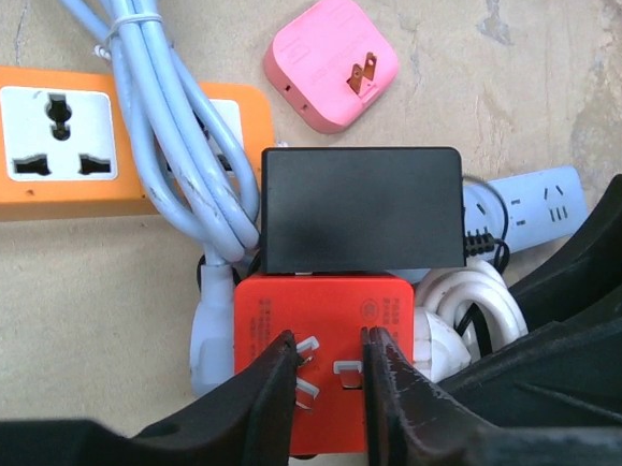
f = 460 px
Operator: 0.08m forward along the gripper axis — would that still leave it short of the black adapter at pixel (362, 203)? Answer yes or no.
Robot: No.
Operator: Q: lateral offset of the pink adapter at pixel (330, 61) from the end effector's fingertips.
Robot: 0.008m to the left.
Operator: Please report the left/right offset of the black adapter at pixel (362, 203) from the gripper.
Robot: Estimate: 0.008m to the right.
